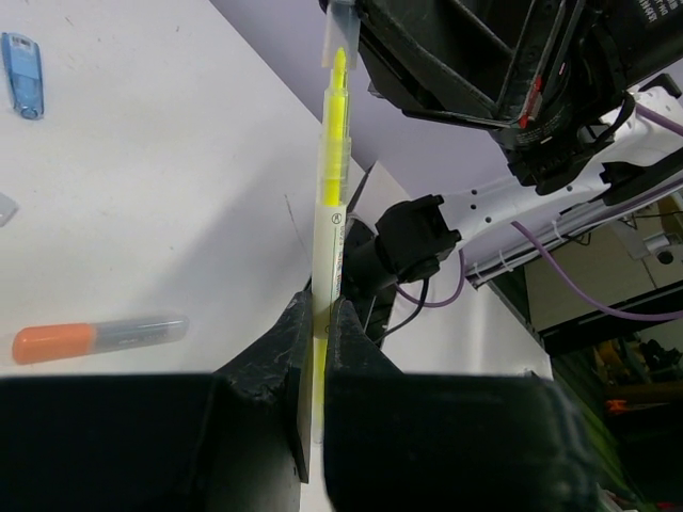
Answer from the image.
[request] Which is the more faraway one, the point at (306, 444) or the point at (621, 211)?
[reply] point at (621, 211)
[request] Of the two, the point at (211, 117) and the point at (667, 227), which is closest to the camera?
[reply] point at (211, 117)
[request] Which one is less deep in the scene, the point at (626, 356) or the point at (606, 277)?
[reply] point at (606, 277)
